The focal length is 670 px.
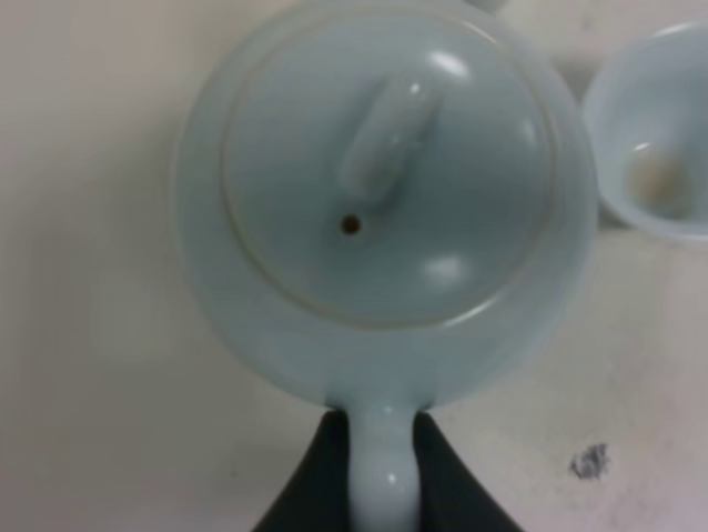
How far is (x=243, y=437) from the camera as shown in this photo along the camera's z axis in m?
0.215

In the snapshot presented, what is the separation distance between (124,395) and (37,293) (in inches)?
1.87

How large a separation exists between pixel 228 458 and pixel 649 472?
0.128 metres

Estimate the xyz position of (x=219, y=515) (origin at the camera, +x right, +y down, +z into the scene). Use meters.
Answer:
(-0.042, 0.078, 0.212)

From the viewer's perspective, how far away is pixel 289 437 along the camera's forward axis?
0.213 meters

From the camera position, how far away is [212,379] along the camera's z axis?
0.219 m

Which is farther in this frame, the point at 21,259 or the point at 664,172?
the point at 21,259

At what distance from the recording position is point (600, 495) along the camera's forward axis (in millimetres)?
200

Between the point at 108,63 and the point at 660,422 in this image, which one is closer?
the point at 660,422

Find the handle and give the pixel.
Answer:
[384, 473]

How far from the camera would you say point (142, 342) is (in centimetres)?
22.4

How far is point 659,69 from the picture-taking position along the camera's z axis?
184mm

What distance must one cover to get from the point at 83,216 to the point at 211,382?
0.073 meters

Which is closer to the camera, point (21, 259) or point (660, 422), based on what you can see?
point (660, 422)

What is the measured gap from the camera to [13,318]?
0.231m

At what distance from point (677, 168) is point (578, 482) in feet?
0.323

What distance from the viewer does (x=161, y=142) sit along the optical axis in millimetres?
234

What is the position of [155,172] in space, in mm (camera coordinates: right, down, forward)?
(-68, -32, 233)
